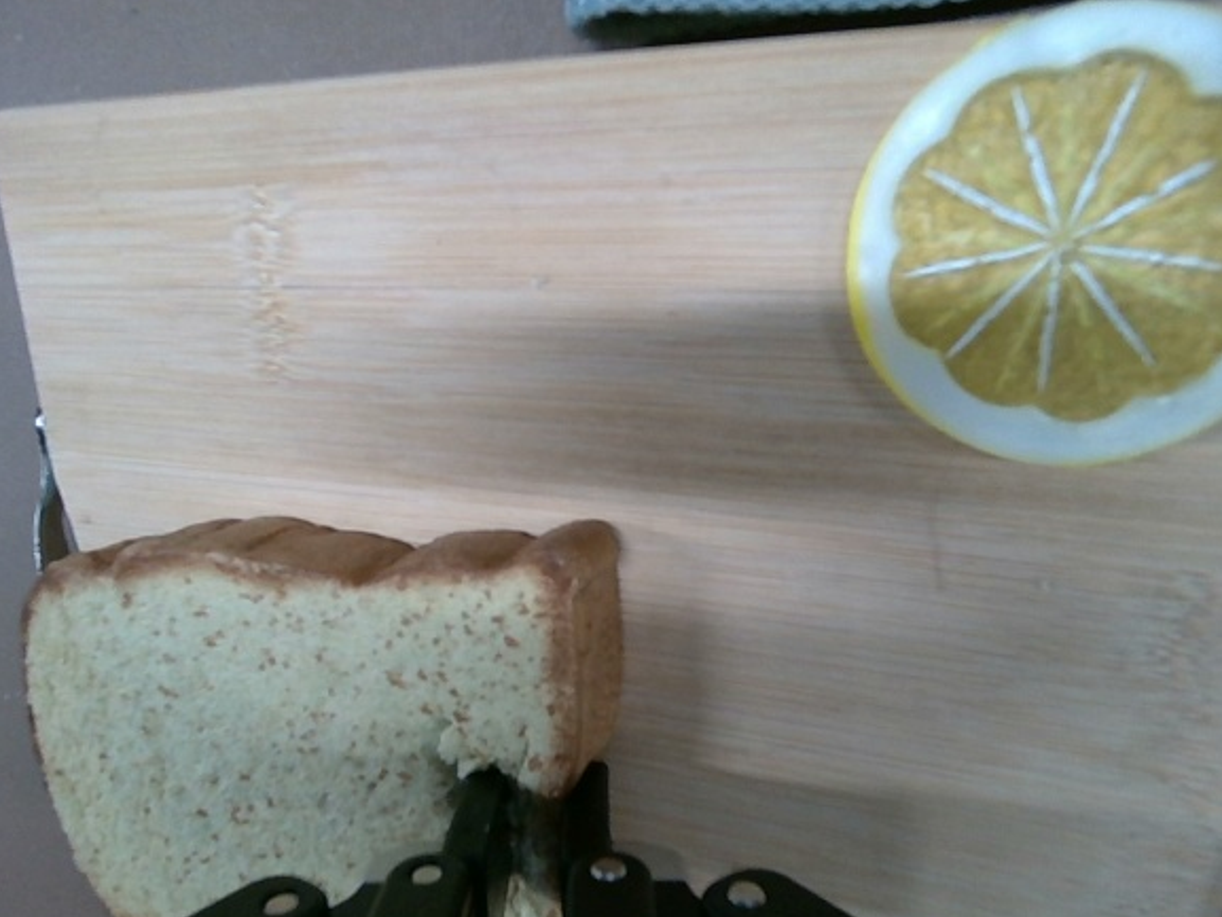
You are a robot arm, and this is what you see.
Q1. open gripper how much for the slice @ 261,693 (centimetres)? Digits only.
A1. 7.0

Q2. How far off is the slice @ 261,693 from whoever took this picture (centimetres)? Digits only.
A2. 16.0

